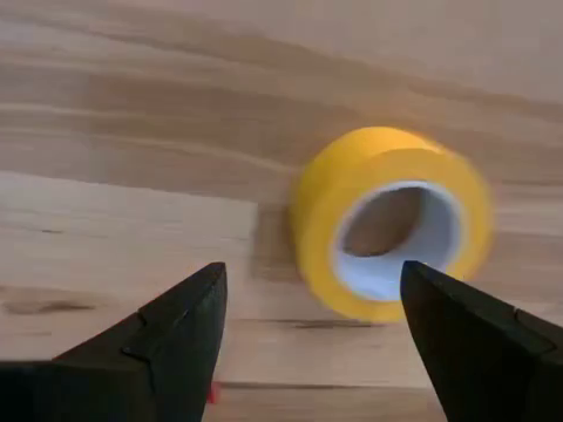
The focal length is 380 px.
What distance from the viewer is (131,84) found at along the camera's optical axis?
115 millimetres

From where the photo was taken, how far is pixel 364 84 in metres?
0.121

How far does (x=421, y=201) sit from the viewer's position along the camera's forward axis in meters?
0.138

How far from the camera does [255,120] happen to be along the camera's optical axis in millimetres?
123

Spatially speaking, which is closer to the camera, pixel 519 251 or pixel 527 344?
pixel 527 344

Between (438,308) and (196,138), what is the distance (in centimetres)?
8.7

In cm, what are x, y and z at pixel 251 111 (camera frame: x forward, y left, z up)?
(12.2, 1.0, 3.2)

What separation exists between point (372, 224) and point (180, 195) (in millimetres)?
70

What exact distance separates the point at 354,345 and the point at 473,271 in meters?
0.060

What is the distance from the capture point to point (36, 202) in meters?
0.127

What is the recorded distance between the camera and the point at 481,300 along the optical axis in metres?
0.079

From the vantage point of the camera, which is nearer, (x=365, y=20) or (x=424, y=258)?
(x=365, y=20)

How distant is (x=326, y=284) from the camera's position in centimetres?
12.6

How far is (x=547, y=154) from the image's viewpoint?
139 millimetres

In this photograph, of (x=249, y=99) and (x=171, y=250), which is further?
(x=171, y=250)

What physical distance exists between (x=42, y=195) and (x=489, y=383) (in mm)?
136

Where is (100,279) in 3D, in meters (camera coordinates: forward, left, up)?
(0.143, 0.068, -0.026)

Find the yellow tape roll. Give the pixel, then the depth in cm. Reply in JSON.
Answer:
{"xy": [392, 223], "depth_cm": 14.2}
